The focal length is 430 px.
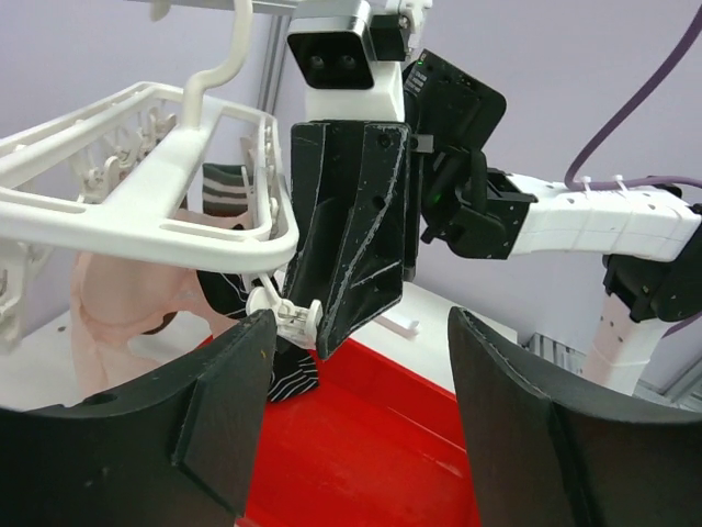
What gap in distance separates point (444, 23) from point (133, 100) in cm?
61.3

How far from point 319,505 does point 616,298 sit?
42.6 cm

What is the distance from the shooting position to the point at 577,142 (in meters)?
0.753

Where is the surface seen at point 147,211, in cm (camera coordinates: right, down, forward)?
(-8.7, -2.2, 17.8)

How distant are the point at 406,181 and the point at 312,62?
8.1 centimetres

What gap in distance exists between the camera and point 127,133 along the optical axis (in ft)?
0.985

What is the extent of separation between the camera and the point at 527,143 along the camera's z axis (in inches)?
30.78

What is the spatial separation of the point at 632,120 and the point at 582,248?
18.47 inches

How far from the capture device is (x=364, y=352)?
64.3cm

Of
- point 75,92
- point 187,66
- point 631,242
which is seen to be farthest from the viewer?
point 187,66

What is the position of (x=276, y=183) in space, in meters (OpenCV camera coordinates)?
(-0.045, -0.046, 0.244)

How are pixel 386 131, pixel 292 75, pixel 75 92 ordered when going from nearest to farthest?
pixel 386 131, pixel 75 92, pixel 292 75

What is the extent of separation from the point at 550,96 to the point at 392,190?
657 millimetres

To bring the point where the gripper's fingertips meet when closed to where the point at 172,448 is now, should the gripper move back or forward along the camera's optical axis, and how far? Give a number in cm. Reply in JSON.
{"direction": "back", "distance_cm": 7.8}

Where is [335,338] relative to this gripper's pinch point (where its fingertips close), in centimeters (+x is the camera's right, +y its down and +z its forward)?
(-1.1, 1.6, 5.6)

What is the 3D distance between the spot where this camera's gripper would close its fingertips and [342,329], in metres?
0.066

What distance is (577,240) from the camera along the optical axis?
0.382 meters

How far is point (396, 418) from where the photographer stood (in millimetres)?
650

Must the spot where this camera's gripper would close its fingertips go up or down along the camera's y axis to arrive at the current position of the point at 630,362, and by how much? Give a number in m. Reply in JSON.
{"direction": "down", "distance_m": 0.099}

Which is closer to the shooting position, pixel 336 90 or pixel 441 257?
pixel 336 90

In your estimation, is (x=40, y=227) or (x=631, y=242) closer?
(x=40, y=227)

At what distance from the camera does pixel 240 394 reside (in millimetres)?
109

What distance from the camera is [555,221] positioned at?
36.1cm

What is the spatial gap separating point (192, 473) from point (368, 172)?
6.75 inches

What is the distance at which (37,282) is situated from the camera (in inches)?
22.95

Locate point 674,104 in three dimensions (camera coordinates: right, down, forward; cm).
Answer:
(51.2, -25.7, 68.3)

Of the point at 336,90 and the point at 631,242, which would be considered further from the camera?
the point at 631,242
